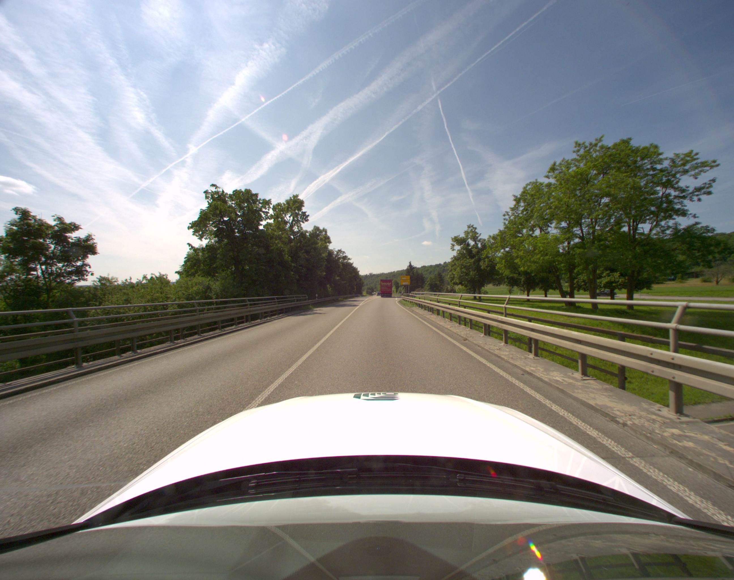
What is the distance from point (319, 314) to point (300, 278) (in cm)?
1379

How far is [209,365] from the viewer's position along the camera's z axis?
5844mm

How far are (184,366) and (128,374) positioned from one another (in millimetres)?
908

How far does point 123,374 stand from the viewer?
5449 millimetres

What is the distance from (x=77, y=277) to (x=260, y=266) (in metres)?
10.0

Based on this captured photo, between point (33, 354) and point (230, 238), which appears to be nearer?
point (33, 354)

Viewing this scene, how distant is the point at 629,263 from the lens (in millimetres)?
23181

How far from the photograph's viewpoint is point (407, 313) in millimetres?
17697

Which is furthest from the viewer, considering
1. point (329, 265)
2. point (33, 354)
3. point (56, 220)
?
point (329, 265)

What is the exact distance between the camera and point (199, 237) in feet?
74.5

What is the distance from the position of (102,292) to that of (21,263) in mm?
4731

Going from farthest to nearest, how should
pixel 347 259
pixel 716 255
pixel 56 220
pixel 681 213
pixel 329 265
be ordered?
pixel 347 259 → pixel 329 265 → pixel 681 213 → pixel 716 255 → pixel 56 220

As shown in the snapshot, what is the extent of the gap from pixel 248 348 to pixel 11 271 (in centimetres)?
1834

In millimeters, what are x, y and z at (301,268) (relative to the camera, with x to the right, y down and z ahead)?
(-8037, -2211, 31242)

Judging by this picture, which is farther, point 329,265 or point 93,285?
point 329,265

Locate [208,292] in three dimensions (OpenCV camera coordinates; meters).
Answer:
(-11.22, 0.27, 18.82)

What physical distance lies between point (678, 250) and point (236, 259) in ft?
128

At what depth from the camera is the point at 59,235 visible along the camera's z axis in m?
14.6

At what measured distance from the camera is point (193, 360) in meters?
6.53

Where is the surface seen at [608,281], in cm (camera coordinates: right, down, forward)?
(3429, -97, 3975)

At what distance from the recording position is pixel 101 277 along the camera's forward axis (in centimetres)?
1473

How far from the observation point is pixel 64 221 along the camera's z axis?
1513cm

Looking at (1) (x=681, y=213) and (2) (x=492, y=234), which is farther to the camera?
(2) (x=492, y=234)
